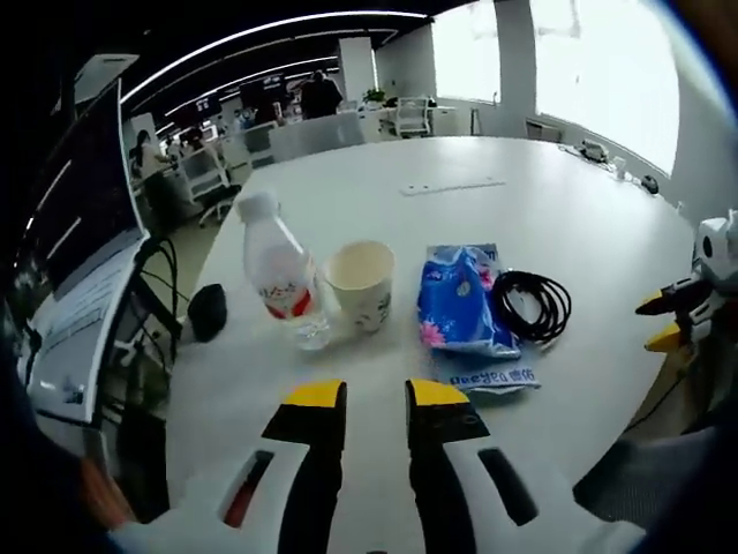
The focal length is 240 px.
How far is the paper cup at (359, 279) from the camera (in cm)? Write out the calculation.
Real size ≈ 8.9 cm
Endpoints: (359, 242), (359, 328)
Apparent size = 328 - 242 = 86 px
Depth = focal length × real size / apparent size = 240 × 8.9 / 86 = 24.8 cm
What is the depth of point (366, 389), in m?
0.215
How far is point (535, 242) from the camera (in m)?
0.358
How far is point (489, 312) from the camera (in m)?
0.222
